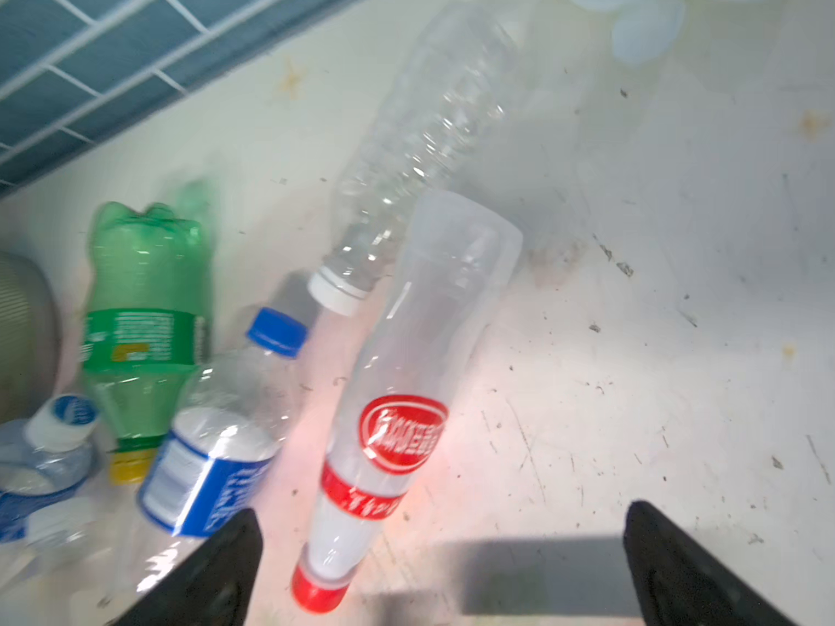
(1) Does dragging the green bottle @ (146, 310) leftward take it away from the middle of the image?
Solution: yes
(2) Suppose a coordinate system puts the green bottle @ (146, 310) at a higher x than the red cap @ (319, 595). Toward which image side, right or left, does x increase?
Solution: left
